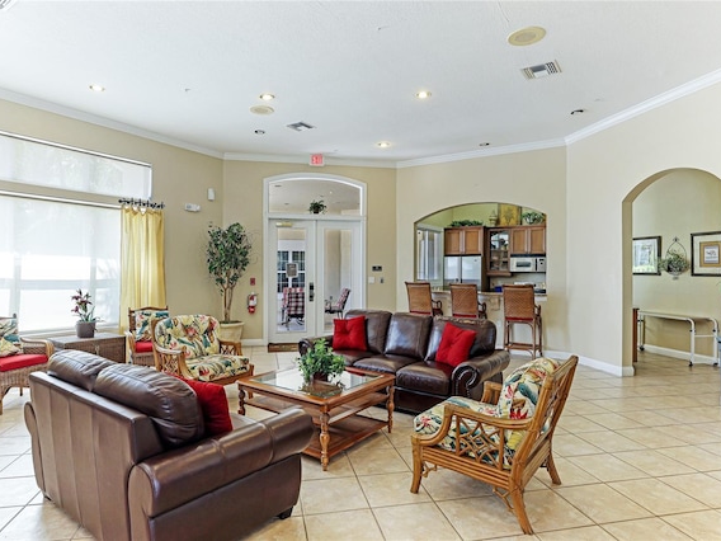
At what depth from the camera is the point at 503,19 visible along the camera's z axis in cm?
338

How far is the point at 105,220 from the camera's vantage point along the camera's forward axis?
5791mm

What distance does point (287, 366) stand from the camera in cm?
593

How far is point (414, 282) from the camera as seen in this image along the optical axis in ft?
24.3

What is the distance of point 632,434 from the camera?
3.68 metres

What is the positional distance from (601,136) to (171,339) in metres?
6.07

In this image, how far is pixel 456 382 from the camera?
379 centimetres

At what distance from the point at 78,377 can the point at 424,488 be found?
7.03 feet

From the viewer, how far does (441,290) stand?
26.9ft

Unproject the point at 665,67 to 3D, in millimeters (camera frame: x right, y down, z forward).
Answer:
(2990, -1986, 4258)

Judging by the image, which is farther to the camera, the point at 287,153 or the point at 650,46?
the point at 287,153

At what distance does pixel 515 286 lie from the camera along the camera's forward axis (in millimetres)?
6493

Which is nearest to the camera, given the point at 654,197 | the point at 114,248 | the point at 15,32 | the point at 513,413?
the point at 513,413

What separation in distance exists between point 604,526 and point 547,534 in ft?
1.15

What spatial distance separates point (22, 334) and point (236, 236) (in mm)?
3137

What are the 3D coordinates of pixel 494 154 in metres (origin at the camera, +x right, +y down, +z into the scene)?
(2.22, -1.93, 7.14)

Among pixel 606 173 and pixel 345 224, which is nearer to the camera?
pixel 606 173

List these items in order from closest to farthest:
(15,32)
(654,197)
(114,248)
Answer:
(15,32), (114,248), (654,197)

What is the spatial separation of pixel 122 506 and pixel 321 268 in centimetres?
617

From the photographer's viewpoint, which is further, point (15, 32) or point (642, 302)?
point (642, 302)

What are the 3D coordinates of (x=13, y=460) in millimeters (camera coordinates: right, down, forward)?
(-2513, 1373, 3025)

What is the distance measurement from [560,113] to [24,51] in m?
5.86

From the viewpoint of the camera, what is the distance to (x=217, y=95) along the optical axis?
486 cm
